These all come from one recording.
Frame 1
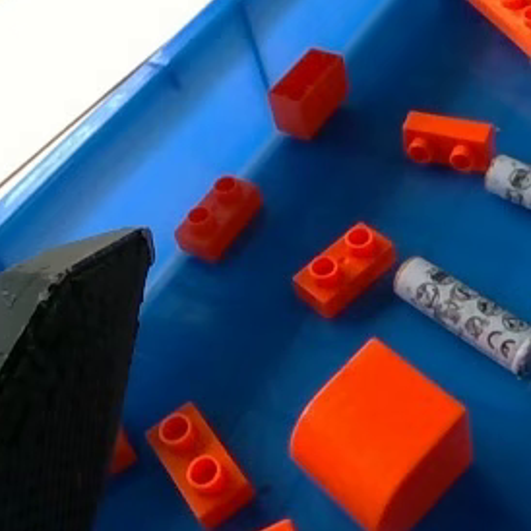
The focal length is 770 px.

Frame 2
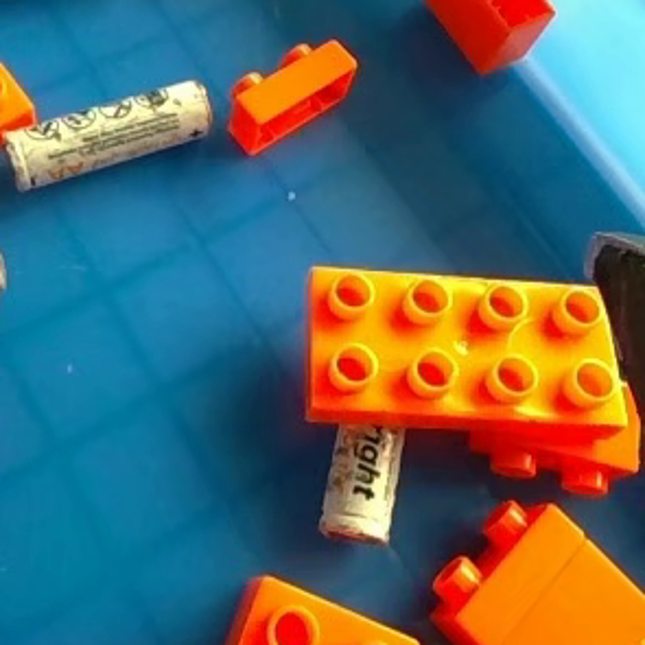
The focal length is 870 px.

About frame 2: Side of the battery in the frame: left.
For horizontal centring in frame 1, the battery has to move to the left.
